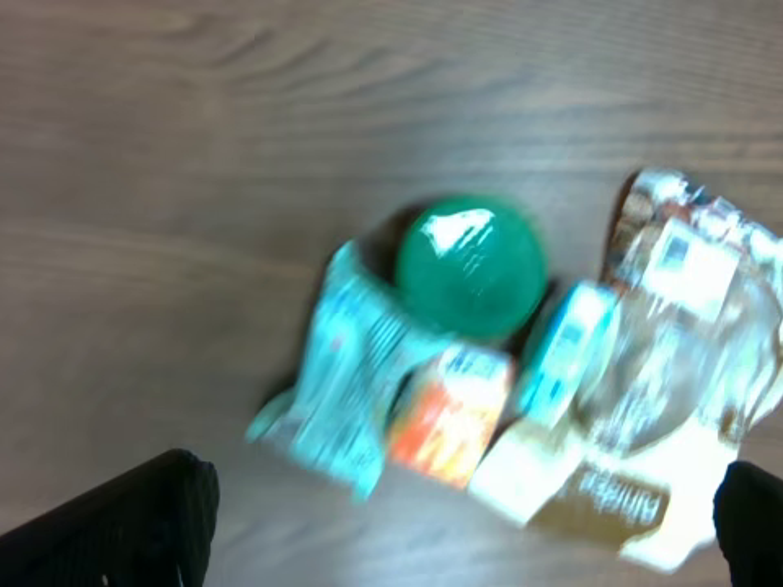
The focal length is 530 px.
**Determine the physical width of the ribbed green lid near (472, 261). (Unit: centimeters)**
6.4 cm.

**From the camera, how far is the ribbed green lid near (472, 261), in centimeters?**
22.9 cm.

